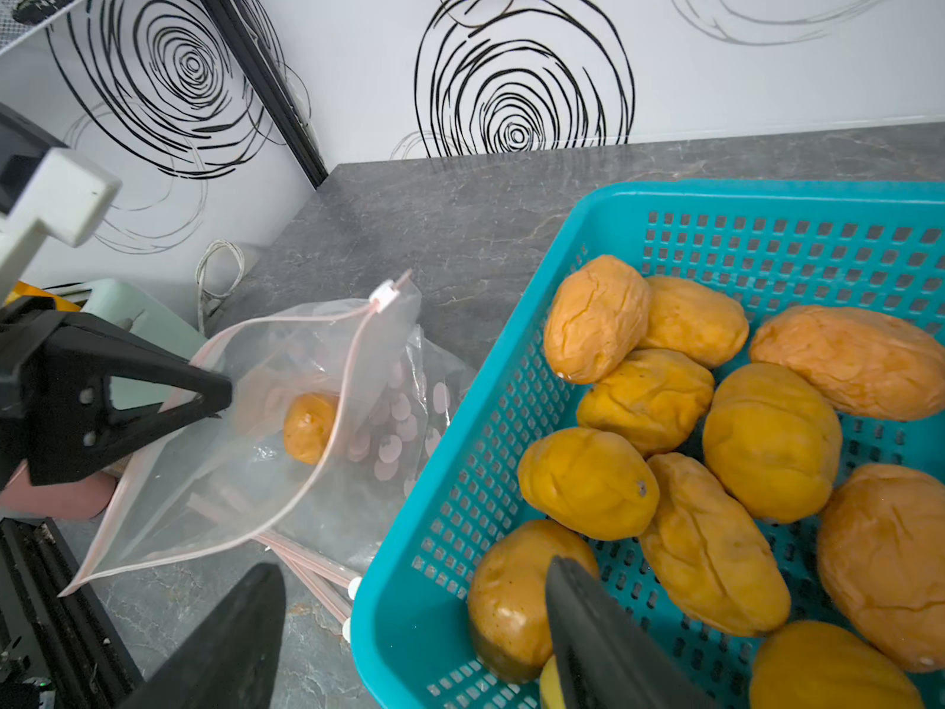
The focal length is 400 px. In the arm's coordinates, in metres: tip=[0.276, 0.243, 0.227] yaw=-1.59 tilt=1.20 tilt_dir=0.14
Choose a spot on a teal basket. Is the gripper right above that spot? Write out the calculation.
Teal basket: pixel (789, 242)
Where the gripper would land: (539, 657)
Offset right in the image ≈ 0.202 m
Offset up in the image ≈ 0.194 m
Image right, in the arm's axes = (cos(yaw), sin(yaw)) = (cos(-1.59), sin(-1.59)) = (-0.019, -1.000)
Image up, in the arm's axes = (-sin(yaw), cos(yaw)) = (1.000, -0.019)
Move = offset right × image right + offset up × image up = 0.202 × (-0.019, -1.000) + 0.194 × (1.000, -0.019) = (0.190, -0.206) m
Target = tip + move = (0.276, 0.243) + (0.190, -0.206) = (0.466, 0.037) m
Distance to move = √(0.190² + (-0.206)²) = 0.280 m
Lined up (within 0.02 m)? 0.280 ≥ 0.02, so no
